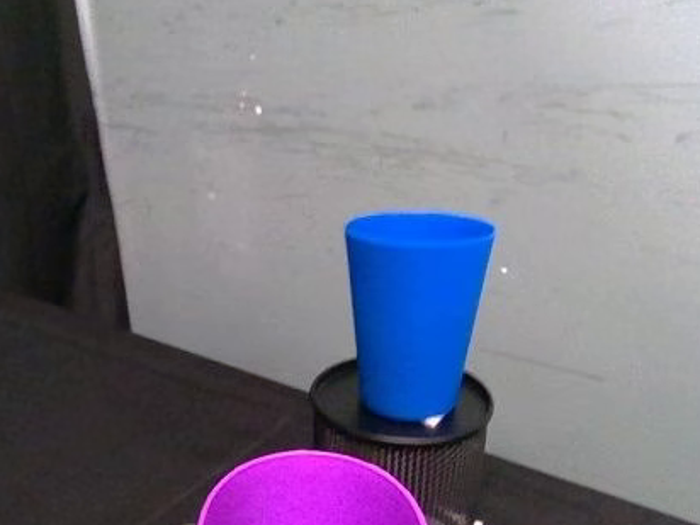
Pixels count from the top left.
the blue cup located at (418,265) z distance from camera (m) = 0.26
the blue cup located at (418,265) real width (m) = 0.05
the blue cup located at (418,265) long side (m) = 0.10
